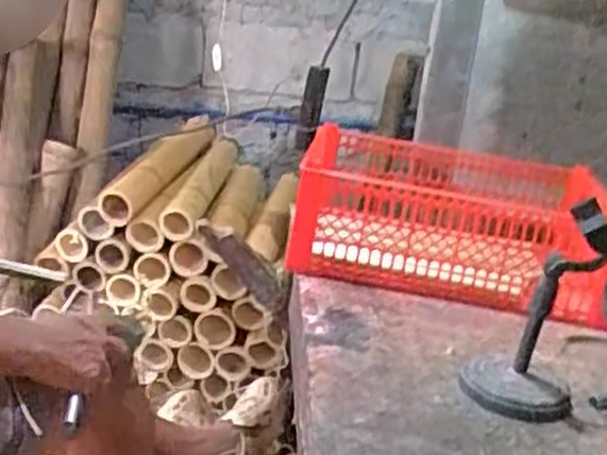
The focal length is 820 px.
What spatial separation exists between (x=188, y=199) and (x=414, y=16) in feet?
2.22

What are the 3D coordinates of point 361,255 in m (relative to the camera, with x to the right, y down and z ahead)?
(0.075, 0.036, 1.051)

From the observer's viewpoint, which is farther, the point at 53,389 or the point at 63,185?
the point at 63,185

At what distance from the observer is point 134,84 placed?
1.94 meters

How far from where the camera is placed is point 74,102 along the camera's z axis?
171.2 cm

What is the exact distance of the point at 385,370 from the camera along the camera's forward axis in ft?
2.77

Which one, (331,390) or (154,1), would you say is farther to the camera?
(154,1)

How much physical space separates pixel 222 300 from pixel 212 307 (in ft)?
0.11

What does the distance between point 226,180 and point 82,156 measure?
11.58 inches

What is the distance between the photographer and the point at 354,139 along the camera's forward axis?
126.8 cm

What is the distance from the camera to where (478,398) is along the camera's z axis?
80.1 centimetres

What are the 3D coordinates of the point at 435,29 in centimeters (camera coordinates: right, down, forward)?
(19.8, -29.8, 123.3)

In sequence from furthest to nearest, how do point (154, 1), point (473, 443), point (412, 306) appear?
point (154, 1) > point (412, 306) > point (473, 443)

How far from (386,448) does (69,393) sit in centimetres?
34.9

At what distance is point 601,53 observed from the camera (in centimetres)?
123.8

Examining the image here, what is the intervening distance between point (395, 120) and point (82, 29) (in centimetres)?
83.4

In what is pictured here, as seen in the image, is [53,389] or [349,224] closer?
[53,389]

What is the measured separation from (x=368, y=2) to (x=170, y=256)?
2.350 feet

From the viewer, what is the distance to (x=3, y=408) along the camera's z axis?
2.586ft

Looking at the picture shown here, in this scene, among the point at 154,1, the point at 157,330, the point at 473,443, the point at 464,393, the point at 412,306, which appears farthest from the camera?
the point at 154,1

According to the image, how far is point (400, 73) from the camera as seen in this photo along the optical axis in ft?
6.61

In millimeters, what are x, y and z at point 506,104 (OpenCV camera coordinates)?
(311, -188, 1258)

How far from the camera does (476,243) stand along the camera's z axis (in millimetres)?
1022
